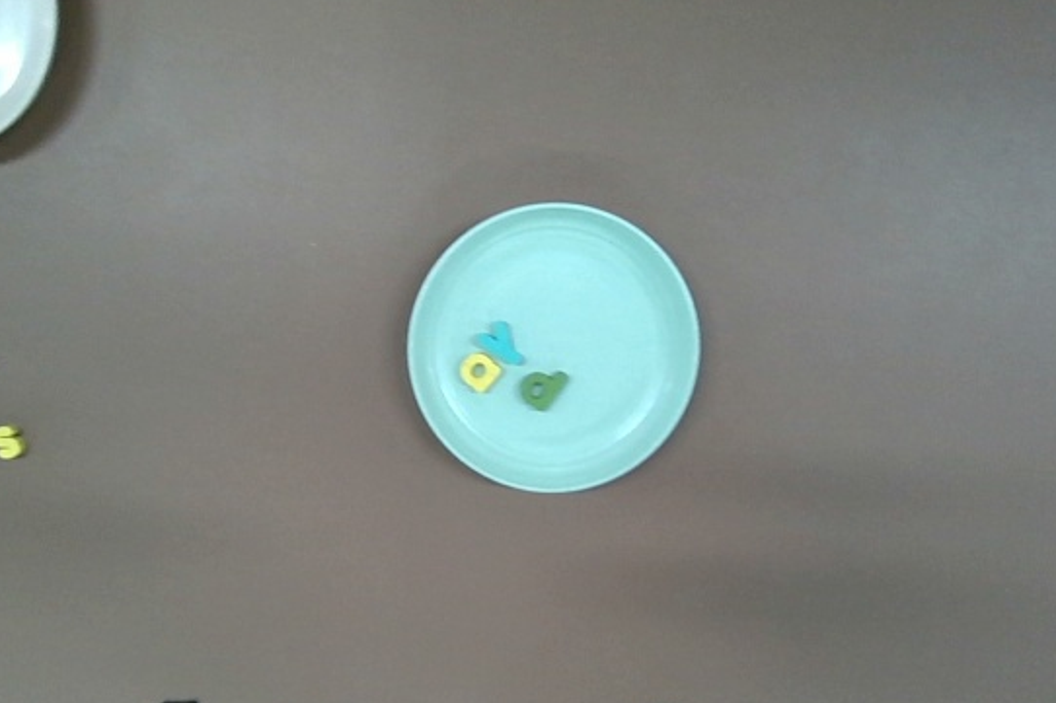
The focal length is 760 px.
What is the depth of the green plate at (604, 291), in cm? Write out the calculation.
True size ≈ 20.0 cm
Edge pixels: (408, 347), (700, 347)
Size in pixels = 700 − 408 = 292 px
Distance from the camera = focal length × true size / size in pixels = 760 × 20.0 / 292 = 52.1 cm
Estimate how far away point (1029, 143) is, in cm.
49.6
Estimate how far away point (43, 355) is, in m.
0.561
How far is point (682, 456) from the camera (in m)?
0.555
